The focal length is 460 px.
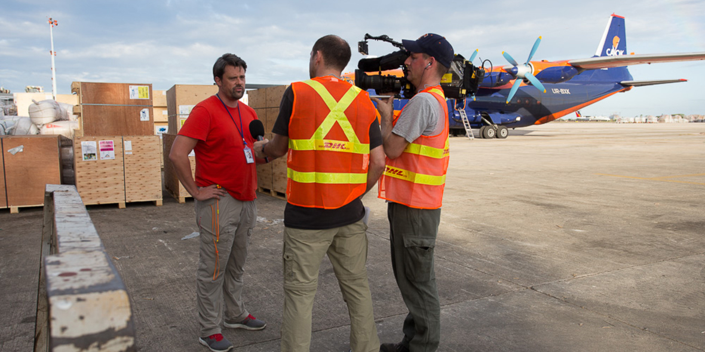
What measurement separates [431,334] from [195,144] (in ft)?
6.43

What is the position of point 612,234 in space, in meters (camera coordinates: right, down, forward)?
(3.39, 0.77, 5.98)

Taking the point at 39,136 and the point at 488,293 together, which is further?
the point at 39,136

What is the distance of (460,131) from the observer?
119 ft

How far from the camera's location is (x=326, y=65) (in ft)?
8.04

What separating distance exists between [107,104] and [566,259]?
25.5ft

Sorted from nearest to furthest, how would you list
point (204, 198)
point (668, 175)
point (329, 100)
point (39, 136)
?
point (329, 100) < point (204, 198) < point (39, 136) < point (668, 175)

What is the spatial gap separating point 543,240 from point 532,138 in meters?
27.0

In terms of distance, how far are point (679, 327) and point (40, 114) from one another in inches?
644

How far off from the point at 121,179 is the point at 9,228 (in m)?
1.88

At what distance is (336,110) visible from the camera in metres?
2.38

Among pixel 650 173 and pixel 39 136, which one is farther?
pixel 650 173

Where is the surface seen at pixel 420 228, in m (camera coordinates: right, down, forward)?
(0.41, 0.31, 2.75)

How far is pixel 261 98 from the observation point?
373 inches

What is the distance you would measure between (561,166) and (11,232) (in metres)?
13.2

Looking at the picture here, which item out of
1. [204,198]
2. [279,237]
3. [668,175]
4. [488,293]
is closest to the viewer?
[204,198]

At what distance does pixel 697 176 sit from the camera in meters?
11.2

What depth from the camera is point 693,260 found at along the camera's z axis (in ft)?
16.1

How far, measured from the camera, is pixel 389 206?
293cm

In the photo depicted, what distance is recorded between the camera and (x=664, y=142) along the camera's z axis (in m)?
24.0

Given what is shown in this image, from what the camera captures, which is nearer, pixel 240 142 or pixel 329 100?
pixel 329 100

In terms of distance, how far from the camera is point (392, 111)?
9.07 ft

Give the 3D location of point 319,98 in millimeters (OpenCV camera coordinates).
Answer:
(-166, -395, 2342)
